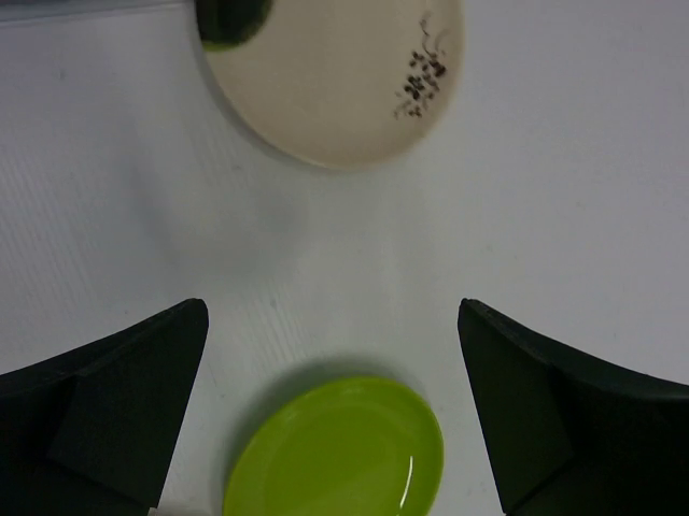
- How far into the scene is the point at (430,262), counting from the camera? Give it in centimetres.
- 28.4 centimetres.
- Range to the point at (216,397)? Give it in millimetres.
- Its depth is about 240 millimetres.
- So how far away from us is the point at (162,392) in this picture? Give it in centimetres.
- Looks like 11.5 centimetres.
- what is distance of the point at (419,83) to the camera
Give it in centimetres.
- It's about 26.1 centimetres away.
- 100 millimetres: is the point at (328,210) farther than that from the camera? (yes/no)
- yes
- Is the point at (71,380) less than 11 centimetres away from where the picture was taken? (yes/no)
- yes
